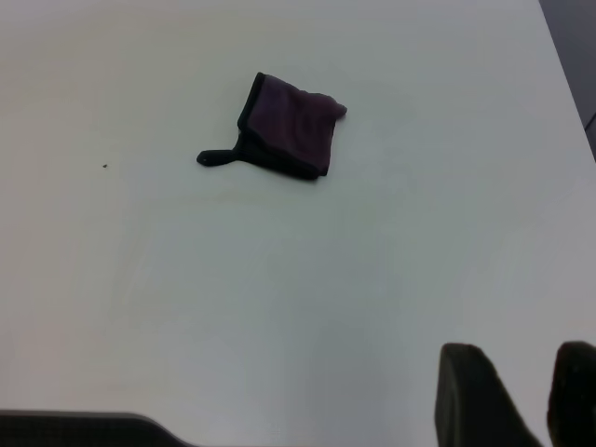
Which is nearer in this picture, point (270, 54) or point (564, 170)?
point (564, 170)

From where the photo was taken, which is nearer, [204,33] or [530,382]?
[530,382]

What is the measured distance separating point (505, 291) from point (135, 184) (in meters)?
0.368

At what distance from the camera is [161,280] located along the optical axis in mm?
511

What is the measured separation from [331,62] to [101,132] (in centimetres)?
27.5

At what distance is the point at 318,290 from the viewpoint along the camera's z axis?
51.5 cm

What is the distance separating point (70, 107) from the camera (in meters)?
0.613

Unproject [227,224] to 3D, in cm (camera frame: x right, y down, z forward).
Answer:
(-6.3, -0.3, 54.6)

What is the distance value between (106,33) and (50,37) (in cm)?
6.3

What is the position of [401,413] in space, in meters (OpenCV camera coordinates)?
(0.088, 0.150, 0.461)

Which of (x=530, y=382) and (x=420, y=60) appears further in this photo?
(x=420, y=60)

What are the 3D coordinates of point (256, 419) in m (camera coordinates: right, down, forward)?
(-0.029, 0.152, 0.451)

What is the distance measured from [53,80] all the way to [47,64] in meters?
0.026

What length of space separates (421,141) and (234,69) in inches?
9.05

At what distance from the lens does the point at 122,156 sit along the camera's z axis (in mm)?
581

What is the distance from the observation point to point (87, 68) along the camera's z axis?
2.116 ft

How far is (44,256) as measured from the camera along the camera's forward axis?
51.6 centimetres

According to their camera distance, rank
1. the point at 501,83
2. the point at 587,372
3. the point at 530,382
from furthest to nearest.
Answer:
1. the point at 501,83
2. the point at 530,382
3. the point at 587,372

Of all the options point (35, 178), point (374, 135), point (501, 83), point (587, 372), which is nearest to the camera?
point (587, 372)

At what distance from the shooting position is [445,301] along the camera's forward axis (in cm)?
51.6

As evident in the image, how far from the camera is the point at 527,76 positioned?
68.2 cm

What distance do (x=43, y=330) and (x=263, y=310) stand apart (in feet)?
0.606

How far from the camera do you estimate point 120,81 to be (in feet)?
2.091
